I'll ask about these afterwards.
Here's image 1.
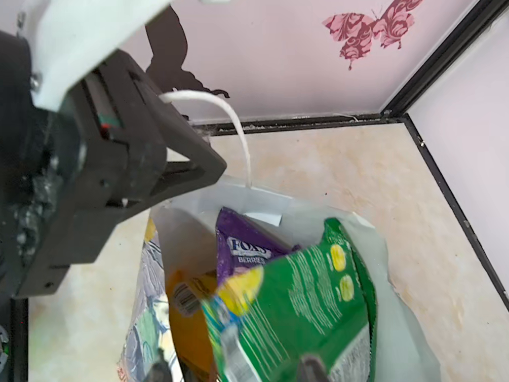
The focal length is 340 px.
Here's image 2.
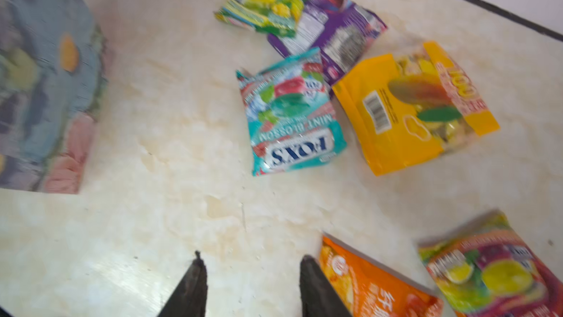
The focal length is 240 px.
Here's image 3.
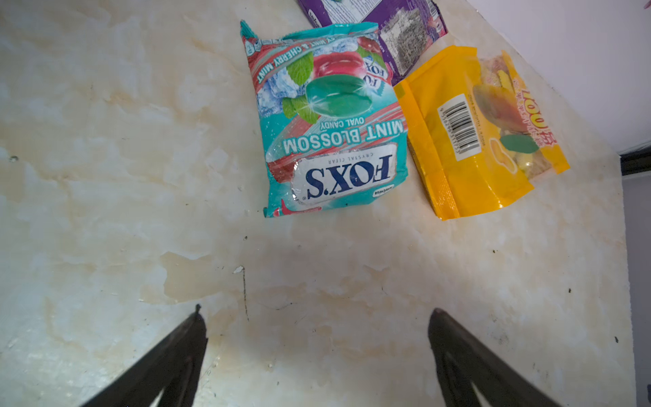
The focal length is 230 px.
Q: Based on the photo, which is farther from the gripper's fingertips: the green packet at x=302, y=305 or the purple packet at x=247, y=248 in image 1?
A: The purple packet.
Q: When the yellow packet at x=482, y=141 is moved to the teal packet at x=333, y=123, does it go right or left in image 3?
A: Left.
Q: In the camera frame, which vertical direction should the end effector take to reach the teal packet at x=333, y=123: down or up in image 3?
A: Up.
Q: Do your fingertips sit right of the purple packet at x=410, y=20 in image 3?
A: No.
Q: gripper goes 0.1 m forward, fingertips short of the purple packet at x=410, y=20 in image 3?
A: Yes.
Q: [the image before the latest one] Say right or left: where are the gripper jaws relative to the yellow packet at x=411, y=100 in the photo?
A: Left.
